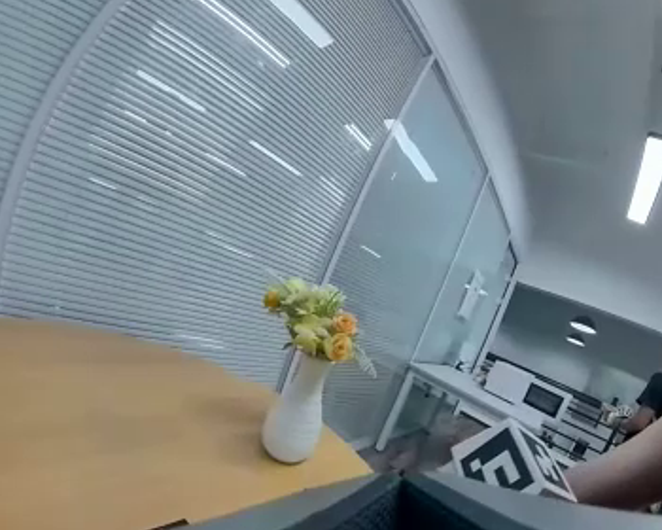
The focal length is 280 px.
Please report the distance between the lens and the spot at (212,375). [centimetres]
~70.4 cm
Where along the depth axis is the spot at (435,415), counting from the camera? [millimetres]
~2558 mm
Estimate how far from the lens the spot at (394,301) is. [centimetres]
~168.6 cm
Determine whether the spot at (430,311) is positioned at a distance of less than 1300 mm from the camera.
no
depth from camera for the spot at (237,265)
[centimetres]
~102.6 cm
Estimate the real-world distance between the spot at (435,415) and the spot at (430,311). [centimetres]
~137.9 cm
